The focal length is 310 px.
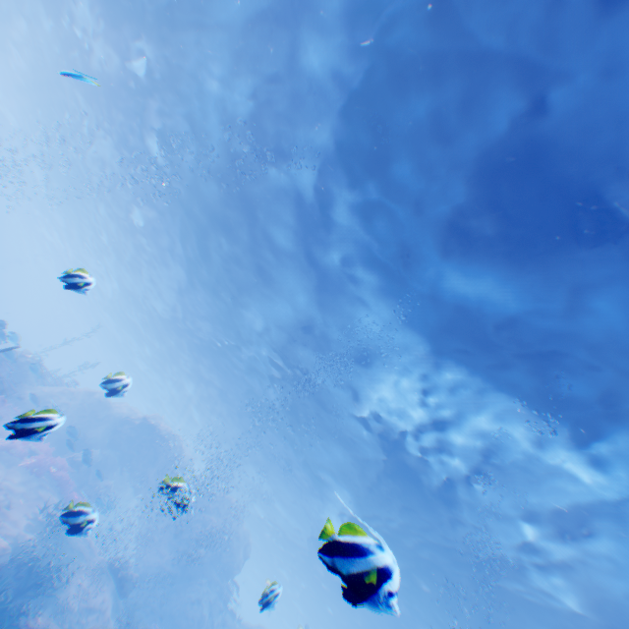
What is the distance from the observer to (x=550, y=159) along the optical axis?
22.3 feet

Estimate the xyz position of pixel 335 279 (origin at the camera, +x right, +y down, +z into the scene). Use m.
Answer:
(0.83, -1.37, 12.33)

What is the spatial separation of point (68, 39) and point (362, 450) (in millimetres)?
29107

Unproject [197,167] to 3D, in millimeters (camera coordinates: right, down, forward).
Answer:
(-5762, -7209, 15430)

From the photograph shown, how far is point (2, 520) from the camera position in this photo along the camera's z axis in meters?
11.6

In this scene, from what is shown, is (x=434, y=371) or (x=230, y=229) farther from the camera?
(x=230, y=229)

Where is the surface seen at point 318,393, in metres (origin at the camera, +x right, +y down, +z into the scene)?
(0.23, 4.09, 16.27)

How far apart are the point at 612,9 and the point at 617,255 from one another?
4417mm

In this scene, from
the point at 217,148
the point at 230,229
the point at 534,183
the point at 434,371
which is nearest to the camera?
the point at 534,183

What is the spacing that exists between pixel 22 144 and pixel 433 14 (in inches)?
1887

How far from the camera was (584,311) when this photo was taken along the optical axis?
24.5ft

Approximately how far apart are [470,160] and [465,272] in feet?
9.50

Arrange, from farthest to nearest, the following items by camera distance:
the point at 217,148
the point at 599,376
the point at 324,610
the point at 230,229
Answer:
the point at 324,610
the point at 230,229
the point at 217,148
the point at 599,376

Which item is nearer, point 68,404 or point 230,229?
point 230,229

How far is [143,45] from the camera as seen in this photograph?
14383mm

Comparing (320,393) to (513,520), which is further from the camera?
(320,393)

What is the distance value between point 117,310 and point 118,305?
1.60 m

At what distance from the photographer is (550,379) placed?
857cm

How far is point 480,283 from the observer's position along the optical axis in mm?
8789

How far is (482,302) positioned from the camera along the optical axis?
29.4ft

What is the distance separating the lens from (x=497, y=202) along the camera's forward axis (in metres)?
7.76

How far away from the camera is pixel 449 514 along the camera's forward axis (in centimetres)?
1338

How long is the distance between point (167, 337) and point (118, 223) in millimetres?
10399
